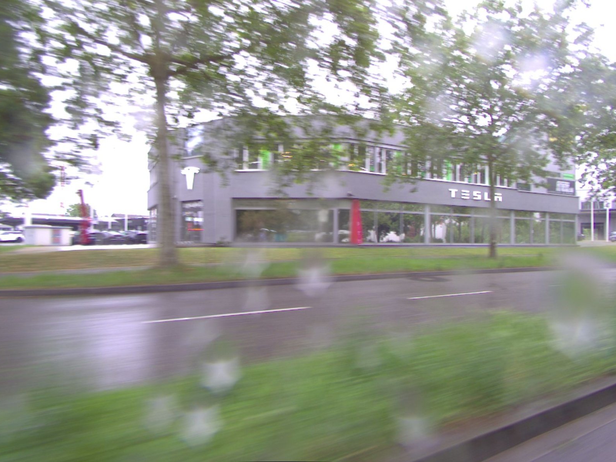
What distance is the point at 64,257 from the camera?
1438 cm

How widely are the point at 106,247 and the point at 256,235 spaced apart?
10484 millimetres

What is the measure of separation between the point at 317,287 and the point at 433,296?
2.90m

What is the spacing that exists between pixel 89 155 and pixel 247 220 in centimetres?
2467

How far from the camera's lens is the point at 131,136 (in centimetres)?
1383

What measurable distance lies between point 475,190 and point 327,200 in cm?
1246

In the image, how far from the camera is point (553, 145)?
16.7 m

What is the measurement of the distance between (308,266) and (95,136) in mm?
9757

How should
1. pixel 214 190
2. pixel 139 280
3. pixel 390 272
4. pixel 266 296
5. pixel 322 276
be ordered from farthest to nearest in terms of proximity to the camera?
pixel 214 190 > pixel 390 272 > pixel 322 276 > pixel 139 280 > pixel 266 296

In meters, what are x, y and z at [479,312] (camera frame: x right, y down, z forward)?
(2.18, 1.01, 4.97)

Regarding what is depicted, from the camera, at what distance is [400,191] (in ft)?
89.8

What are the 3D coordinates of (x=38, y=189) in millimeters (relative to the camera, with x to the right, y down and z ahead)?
(-19279, -2831, 26120)

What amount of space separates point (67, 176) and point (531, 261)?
19358 mm

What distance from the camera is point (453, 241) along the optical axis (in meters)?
30.4

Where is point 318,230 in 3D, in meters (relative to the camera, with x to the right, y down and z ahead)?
(0.71, -0.03, 25.20)

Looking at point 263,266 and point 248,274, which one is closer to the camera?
point 248,274

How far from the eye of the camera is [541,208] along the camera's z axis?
36.1m

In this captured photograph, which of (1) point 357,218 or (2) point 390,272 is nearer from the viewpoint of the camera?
(2) point 390,272

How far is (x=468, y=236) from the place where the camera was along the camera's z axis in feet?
103

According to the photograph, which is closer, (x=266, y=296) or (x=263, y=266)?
(x=266, y=296)

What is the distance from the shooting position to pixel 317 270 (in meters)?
11.8

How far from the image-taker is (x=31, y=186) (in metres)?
26.3

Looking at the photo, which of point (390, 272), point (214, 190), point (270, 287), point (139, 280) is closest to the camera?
point (139, 280)
